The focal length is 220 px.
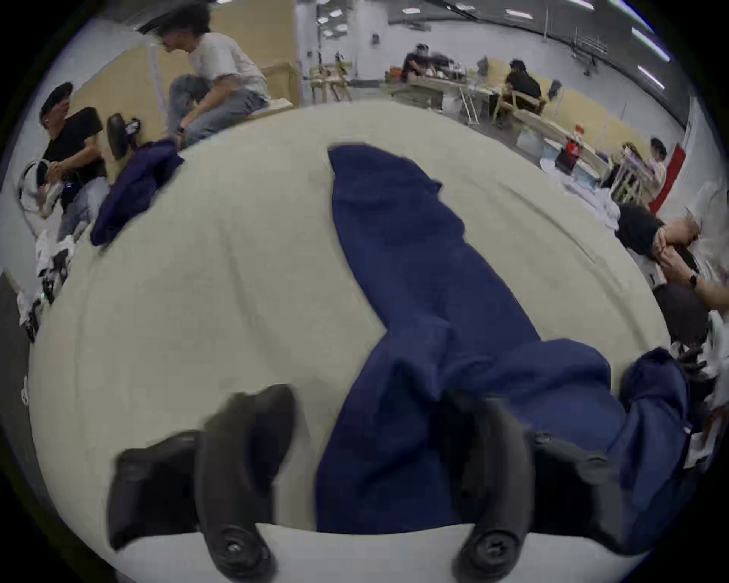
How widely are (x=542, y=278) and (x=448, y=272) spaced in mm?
97

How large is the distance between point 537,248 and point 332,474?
25.0 cm

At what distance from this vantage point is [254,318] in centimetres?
13.6

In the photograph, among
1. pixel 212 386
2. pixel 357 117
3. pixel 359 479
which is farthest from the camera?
pixel 357 117

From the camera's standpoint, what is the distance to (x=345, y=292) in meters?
0.146

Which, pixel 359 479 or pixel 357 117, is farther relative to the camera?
pixel 357 117

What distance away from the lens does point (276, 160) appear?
0.257m

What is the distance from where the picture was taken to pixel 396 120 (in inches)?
13.75

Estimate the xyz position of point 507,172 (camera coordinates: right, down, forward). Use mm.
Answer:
(217, -182, 247)

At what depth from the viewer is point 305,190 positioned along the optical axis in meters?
0.209

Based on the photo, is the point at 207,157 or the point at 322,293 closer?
the point at 322,293

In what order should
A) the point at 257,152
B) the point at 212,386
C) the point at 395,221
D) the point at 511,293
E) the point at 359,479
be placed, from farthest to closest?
1. the point at 257,152
2. the point at 395,221
3. the point at 511,293
4. the point at 212,386
5. the point at 359,479

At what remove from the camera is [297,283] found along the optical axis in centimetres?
15.0

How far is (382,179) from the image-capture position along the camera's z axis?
0.207 meters

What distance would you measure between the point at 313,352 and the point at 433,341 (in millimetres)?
71

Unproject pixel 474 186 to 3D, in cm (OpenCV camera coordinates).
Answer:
(13.2, -12.8, 21.7)

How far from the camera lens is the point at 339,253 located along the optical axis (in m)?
0.163

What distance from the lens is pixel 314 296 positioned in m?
0.144

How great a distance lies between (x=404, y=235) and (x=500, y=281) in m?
0.086

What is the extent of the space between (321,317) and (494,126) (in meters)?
3.219

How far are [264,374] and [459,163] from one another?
326 mm

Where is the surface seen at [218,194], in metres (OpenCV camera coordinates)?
(-0.191, -0.128, 0.222)

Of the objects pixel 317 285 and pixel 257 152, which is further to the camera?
pixel 257 152
